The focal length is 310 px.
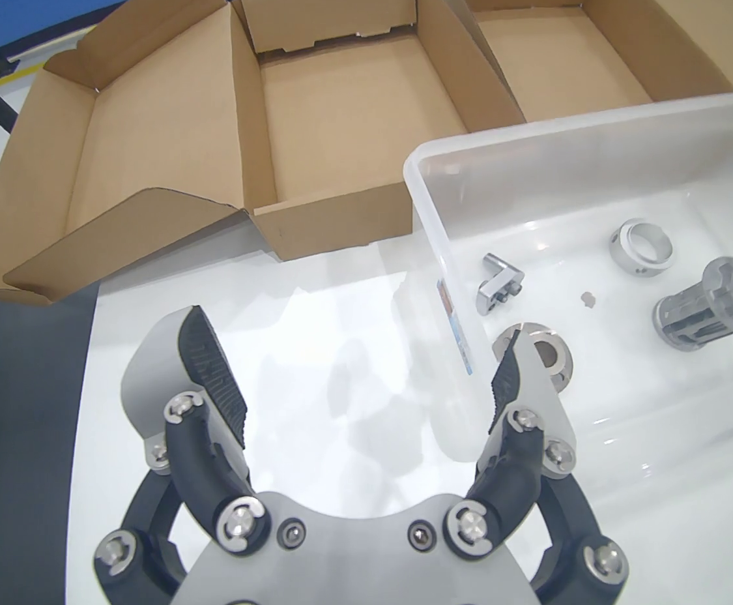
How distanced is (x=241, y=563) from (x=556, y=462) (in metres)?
0.079

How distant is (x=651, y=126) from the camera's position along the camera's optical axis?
0.710 ft

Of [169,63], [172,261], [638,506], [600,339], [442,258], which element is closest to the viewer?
[442,258]

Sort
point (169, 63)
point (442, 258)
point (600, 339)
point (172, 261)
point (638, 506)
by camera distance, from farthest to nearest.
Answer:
1. point (169, 63)
2. point (172, 261)
3. point (600, 339)
4. point (638, 506)
5. point (442, 258)

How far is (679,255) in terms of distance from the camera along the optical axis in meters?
0.265

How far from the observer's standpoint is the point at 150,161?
10.63 inches

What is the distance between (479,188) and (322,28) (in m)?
0.309

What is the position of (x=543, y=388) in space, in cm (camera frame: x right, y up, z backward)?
(5.4, -2.6, -9.7)

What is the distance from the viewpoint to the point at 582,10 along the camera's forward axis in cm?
40.3

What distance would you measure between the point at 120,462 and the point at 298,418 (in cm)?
14.5

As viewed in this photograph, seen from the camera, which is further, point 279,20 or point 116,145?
point 279,20

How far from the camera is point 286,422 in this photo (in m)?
0.220

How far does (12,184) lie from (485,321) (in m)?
0.452

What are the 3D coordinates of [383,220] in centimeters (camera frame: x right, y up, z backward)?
(1.3, 6.5, -25.2)

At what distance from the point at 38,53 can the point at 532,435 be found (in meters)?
1.066

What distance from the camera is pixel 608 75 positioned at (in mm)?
351

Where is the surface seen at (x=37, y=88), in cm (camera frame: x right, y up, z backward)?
(-38.4, 25.4, -31.4)

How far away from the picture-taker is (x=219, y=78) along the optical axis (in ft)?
0.912

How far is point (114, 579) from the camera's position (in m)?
0.055

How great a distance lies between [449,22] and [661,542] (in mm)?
450

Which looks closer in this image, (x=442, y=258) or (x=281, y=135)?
(x=442, y=258)

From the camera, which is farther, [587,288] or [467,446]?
[587,288]

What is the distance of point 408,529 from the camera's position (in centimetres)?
5.9
